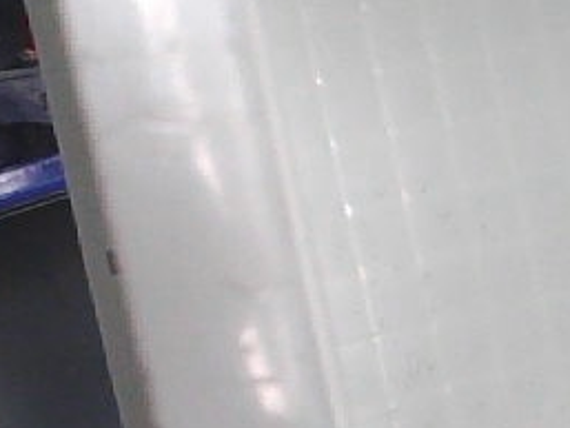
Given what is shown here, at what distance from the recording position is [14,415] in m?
1.157

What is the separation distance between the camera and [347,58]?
308mm

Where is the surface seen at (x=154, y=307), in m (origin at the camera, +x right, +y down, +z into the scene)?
(-0.010, 0.007, 0.082)

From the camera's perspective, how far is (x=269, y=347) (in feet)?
0.270

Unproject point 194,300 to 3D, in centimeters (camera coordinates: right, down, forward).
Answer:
(-0.7, 0.7, 8.2)

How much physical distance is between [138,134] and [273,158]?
0.035ft

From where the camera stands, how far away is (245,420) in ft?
0.269

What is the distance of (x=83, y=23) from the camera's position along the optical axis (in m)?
0.083

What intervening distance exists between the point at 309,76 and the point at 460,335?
0.086m

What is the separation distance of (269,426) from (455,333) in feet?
0.781

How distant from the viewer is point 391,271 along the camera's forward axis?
1.005 feet

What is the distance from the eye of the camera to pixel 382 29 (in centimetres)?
31.1

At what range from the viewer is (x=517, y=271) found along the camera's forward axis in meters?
0.322

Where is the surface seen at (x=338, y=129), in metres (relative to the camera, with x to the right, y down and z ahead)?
(0.015, -0.024, 0.306)

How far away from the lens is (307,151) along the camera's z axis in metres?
0.303

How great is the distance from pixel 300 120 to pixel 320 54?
20 millimetres

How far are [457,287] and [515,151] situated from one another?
43 millimetres
